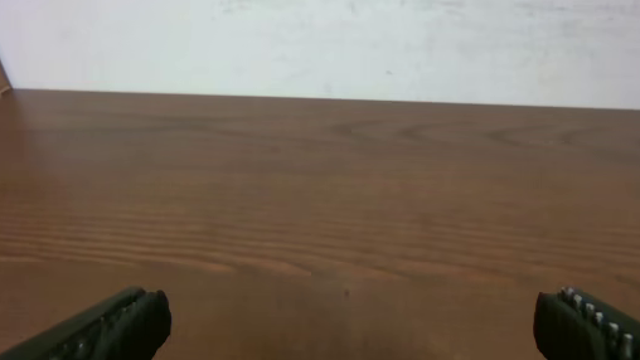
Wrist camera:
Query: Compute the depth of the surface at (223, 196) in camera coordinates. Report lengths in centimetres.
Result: 41.8 cm
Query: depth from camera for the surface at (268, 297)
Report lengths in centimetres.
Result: 31.0 cm
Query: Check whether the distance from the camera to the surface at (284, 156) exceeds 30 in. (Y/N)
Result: N
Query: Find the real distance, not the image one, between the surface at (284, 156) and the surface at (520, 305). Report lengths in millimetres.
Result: 292 mm
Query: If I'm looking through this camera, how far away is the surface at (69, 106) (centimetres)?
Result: 61.2 cm
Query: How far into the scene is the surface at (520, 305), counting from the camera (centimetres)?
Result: 29.2 cm
